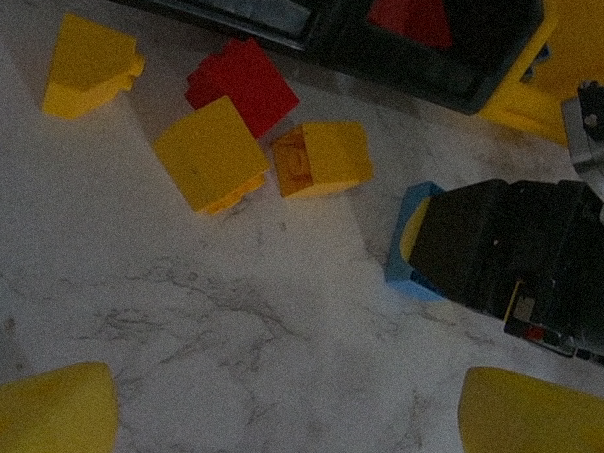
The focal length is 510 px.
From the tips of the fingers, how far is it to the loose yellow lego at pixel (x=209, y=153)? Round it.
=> 15 cm from the fingertips.
